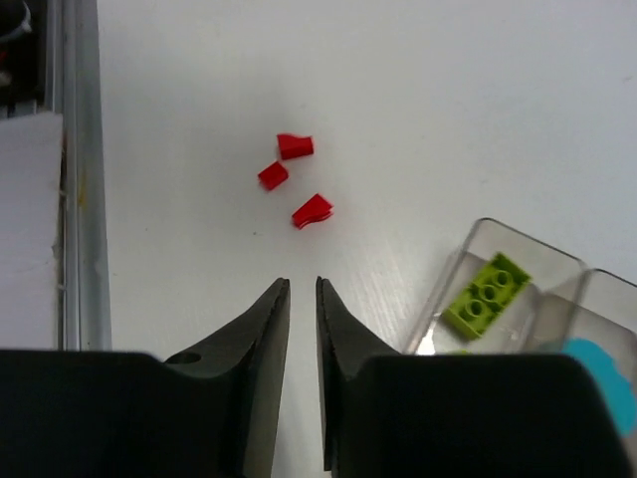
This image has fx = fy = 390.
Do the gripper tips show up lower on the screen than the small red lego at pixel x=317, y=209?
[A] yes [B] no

A

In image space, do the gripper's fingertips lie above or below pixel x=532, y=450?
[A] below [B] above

B

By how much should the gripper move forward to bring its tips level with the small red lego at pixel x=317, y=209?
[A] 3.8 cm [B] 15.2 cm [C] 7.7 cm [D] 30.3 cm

B

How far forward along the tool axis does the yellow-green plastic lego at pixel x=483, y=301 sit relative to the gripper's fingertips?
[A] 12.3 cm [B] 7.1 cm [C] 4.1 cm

B

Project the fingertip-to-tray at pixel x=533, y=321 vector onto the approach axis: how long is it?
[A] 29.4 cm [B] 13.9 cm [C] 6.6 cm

C

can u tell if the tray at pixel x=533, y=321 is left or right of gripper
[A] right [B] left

A

